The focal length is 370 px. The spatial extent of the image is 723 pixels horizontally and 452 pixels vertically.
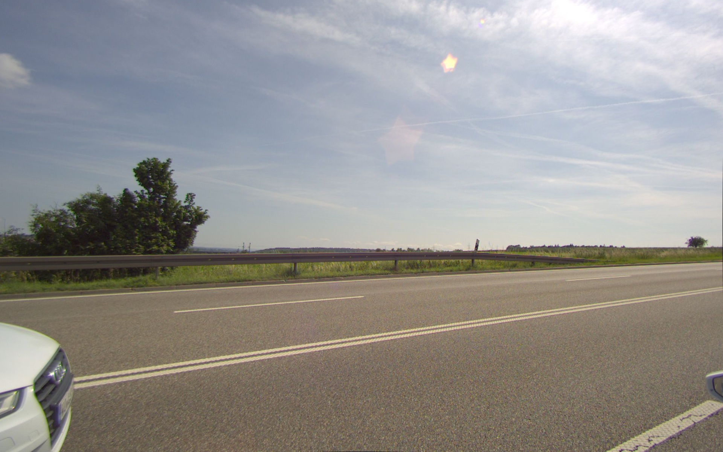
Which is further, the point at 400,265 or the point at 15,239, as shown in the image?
the point at 400,265

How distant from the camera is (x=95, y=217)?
1150cm

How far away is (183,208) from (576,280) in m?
13.6

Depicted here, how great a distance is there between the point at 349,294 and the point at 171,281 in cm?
505

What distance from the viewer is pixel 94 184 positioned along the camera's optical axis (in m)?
11.9

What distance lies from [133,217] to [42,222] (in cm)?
225

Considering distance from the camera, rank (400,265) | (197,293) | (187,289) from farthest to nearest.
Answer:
(400,265) > (187,289) > (197,293)

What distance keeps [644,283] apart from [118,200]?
657 inches

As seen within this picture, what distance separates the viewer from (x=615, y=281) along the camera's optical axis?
11892 millimetres

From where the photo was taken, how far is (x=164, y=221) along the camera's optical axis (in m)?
12.4

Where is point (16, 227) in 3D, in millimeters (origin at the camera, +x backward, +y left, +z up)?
(-11449, 10759, 43)

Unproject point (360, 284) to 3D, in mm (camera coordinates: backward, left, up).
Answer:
(-10618, 112, -1529)

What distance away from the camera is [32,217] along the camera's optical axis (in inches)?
454

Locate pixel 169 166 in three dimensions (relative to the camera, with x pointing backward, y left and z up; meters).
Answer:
(-12.96, 6.82, 2.08)

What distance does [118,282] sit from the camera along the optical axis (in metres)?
9.82

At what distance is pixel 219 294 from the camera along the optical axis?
860 centimetres

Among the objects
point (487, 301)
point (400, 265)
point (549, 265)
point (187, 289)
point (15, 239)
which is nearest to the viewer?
point (487, 301)

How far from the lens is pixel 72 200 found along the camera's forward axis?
1171cm

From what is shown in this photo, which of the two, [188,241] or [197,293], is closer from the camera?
[197,293]

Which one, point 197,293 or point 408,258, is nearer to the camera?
point 197,293

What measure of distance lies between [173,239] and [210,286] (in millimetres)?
3643

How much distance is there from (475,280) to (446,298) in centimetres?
385

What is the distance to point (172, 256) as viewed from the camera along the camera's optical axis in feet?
34.1
